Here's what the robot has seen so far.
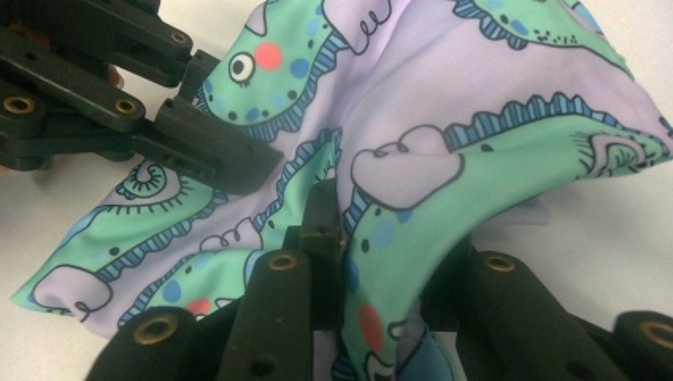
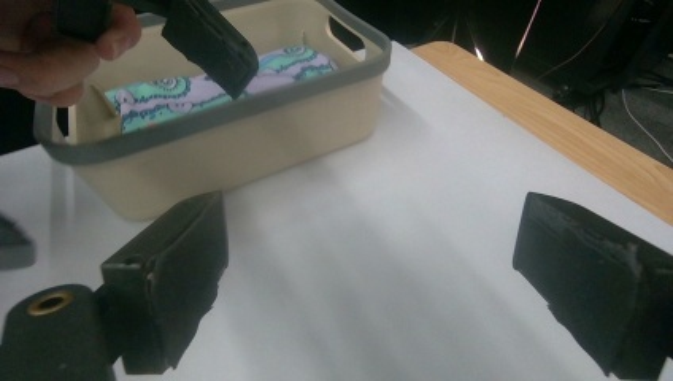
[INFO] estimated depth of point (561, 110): 40 centimeters
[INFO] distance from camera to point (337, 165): 32 centimeters
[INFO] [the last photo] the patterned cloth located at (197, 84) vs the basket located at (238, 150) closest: the basket
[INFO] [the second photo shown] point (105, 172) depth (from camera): 23 centimeters
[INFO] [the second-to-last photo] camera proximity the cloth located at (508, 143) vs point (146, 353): point (146, 353)
